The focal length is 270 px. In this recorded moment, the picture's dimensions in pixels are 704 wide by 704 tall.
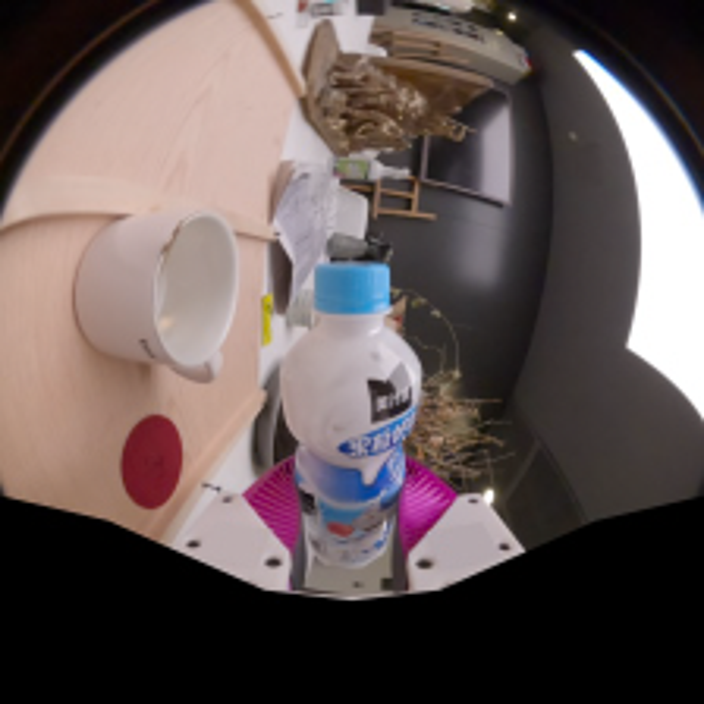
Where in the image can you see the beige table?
(158, 143)

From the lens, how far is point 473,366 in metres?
2.70

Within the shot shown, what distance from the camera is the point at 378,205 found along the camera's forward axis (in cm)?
218.7

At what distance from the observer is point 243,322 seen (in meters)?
0.36

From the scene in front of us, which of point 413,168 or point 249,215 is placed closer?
point 249,215

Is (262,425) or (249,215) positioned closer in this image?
(249,215)

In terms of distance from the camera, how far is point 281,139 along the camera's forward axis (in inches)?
12.53

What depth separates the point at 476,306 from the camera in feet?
8.12

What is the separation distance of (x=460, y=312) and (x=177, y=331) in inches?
104.04

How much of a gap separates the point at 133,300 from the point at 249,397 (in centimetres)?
35.1

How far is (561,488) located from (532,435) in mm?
740

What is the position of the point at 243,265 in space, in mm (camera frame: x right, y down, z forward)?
(-143, -111, 326)

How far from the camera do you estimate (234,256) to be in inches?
6.03

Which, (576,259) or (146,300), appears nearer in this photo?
(146,300)

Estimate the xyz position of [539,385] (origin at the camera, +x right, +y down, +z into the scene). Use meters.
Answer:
(1.859, 0.347, 2.282)

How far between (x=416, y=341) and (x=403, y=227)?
42.58 inches

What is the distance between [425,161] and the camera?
1927mm

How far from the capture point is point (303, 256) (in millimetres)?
553
